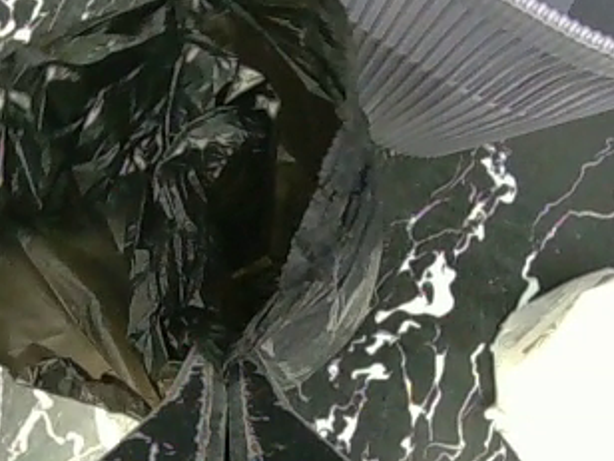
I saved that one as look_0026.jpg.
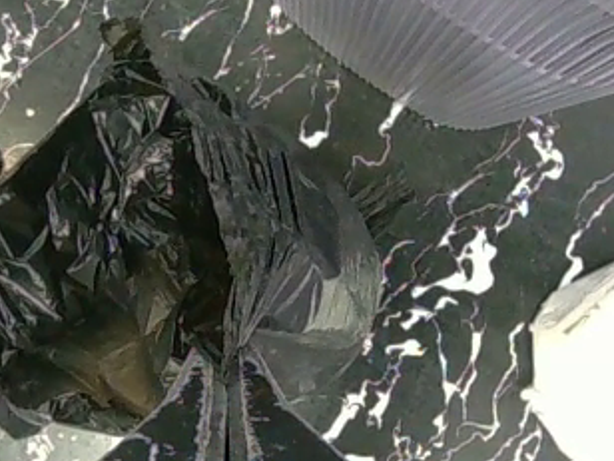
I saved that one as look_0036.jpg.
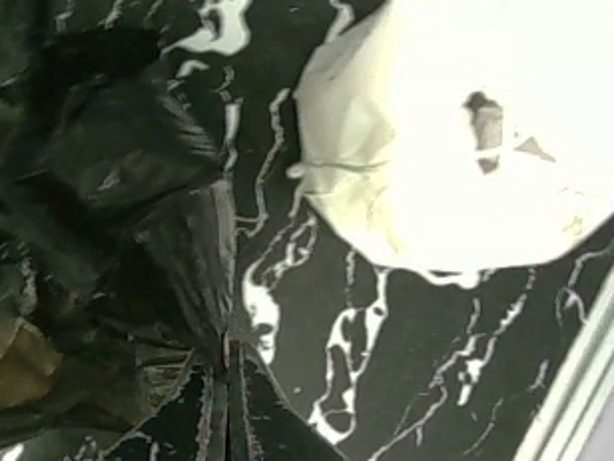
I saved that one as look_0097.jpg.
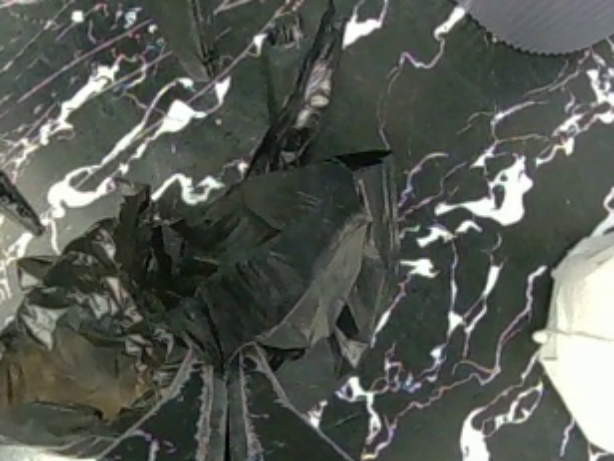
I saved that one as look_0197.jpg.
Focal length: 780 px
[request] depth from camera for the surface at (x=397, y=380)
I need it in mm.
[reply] The depth is 434 mm.
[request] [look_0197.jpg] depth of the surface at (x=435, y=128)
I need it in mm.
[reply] Close to 449 mm.
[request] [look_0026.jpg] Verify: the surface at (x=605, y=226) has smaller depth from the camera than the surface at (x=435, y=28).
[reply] No
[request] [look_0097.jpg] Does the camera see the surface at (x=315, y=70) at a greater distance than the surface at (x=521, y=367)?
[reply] No
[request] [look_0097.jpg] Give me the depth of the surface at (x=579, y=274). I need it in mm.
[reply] 453 mm, roughly.
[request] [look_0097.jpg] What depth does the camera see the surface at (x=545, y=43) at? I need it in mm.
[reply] Maybe 312 mm.
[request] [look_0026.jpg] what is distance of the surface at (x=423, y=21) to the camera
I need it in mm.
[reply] It's roughly 242 mm from the lens.
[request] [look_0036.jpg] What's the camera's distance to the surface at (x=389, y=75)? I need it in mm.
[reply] I'd estimate 418 mm.
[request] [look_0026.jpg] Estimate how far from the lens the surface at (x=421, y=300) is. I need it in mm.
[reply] It's about 491 mm away.
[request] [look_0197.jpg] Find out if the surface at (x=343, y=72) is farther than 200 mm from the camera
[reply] Yes
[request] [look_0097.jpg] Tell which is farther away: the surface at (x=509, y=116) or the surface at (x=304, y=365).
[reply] The surface at (x=304, y=365) is farther.
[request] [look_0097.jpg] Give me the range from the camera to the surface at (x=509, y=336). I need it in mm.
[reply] Looks like 444 mm.
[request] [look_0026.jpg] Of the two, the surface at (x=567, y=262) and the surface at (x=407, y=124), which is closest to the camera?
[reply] The surface at (x=407, y=124) is nearer the lens.
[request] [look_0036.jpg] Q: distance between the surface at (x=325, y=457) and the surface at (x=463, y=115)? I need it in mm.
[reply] Approximately 348 mm.
